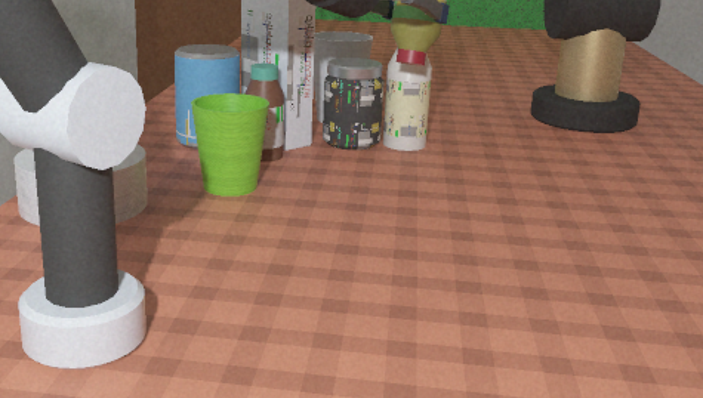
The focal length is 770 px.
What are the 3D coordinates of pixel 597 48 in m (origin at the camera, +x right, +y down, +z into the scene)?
(0.312, -0.193, 0.996)

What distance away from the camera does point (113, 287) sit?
18.37 inches

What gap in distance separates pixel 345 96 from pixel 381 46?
72.8 cm

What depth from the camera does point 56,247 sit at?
0.440 meters

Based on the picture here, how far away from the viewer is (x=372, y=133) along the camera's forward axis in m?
0.888

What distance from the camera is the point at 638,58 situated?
154.4 centimetres

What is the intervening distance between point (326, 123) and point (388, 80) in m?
0.087

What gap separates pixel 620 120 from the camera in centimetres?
100.6

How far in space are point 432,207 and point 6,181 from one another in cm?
95.8

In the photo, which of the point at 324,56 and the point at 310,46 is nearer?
the point at 310,46

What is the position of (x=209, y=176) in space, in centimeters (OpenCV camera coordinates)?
(-13.6, -2.1, 73.0)

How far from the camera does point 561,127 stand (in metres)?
1.021

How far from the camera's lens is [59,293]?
45.1cm

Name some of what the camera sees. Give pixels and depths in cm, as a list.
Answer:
- cup (230, 141): 70.6 cm
- box (283, 46): 83.9 cm
- bottle (410, 19): 77.9 cm

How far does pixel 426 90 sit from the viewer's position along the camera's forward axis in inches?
34.82

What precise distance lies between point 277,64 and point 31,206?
12.83 inches
